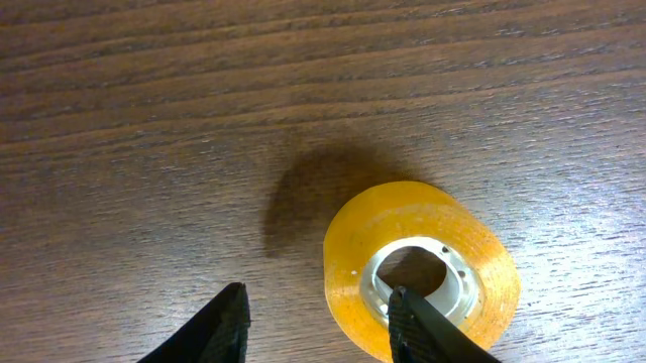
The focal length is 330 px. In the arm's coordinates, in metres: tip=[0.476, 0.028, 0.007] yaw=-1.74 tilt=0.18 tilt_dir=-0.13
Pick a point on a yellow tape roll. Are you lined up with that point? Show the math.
Yellow tape roll: at (402, 210)
Where the gripper would land: (320, 297)
Error right in the image: about 0.022 m
Error up in the image: about 0.028 m
Image right, in the arm's axes = (cos(yaw), sin(yaw)) = (cos(-1.74), sin(-1.74)) = (-0.168, -0.986)
Image up, in the arm's axes = (-sin(yaw), cos(yaw)) = (0.986, -0.168)
Move = error right * image right + error up * image up = 0.022 * (-0.168, -0.986) + 0.028 * (0.986, -0.168) = (0.024, -0.026) m
Target = tip + move = (0.476, 0.028) + (0.024, -0.026) = (0.500, 0.002) m
Length of the move = sqrt(0.024^2 + (-0.026)^2) = 0.035 m
Lined up (within 0.02 m)? 0.035 >= 0.02, so no
